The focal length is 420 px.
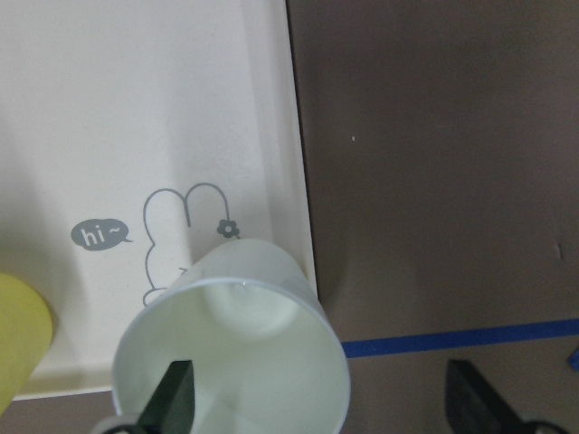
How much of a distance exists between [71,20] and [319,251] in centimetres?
15.5

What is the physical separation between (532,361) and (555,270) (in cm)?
5.3

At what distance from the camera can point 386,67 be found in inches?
7.61

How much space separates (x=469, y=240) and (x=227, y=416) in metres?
0.14

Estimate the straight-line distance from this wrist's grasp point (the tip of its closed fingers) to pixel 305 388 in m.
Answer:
0.01

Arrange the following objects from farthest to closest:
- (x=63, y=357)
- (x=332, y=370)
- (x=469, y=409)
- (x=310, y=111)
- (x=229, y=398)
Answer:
(x=63, y=357) > (x=310, y=111) > (x=229, y=398) > (x=332, y=370) > (x=469, y=409)

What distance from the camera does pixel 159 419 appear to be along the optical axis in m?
0.11

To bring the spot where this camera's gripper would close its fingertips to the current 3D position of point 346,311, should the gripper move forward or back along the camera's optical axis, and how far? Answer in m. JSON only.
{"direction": "forward", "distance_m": 0.062}

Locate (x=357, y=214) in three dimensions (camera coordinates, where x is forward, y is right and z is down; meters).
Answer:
(0.210, 0.033, -0.002)

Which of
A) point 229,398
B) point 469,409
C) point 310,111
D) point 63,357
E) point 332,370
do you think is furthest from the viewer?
point 63,357

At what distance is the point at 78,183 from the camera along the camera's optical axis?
0.659 ft

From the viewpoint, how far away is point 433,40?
0.19 m

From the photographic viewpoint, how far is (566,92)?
0.20m

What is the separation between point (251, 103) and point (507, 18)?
0.402 ft

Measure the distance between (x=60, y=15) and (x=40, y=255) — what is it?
0.11 meters

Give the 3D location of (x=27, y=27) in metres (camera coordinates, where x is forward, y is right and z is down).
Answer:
(0.184, -0.117, -0.085)

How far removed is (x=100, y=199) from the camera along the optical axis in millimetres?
203

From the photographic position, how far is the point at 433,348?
0.750 feet

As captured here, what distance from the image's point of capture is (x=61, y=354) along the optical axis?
22.1 centimetres

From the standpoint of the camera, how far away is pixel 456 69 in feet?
0.64

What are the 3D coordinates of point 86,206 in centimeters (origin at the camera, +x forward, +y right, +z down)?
(20.4, -10.0, -0.6)

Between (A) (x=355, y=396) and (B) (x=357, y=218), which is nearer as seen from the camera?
(B) (x=357, y=218)

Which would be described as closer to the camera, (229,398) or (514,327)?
(229,398)

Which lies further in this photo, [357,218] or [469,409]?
[357,218]

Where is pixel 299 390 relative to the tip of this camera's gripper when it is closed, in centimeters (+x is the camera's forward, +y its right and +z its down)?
(0.9, -0.9, 1.2)

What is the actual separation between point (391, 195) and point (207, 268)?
10.1 cm

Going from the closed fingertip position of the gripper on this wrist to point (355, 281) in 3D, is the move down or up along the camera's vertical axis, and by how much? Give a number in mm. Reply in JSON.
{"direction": "up", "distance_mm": 25}
